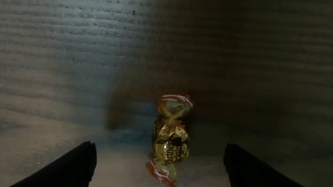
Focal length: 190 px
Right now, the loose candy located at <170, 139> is 5 mm from the gripper tips.
